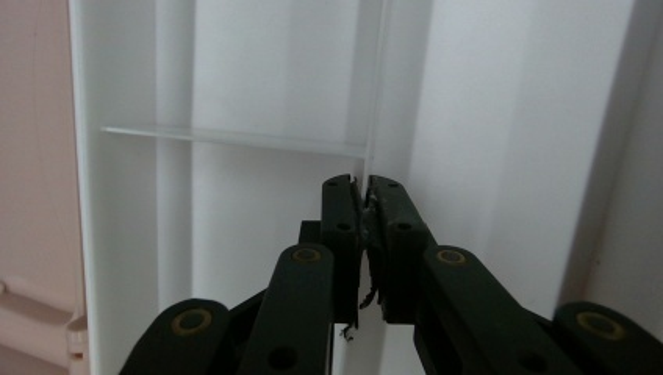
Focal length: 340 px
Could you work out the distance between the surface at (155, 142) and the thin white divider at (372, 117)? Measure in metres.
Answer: 0.083
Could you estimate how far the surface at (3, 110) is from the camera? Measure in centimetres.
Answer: 13.7
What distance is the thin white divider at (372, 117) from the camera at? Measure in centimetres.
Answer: 11.5
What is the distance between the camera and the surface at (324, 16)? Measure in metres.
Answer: 0.113
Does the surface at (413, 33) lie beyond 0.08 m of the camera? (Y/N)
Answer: Y
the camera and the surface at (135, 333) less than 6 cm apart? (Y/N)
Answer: N
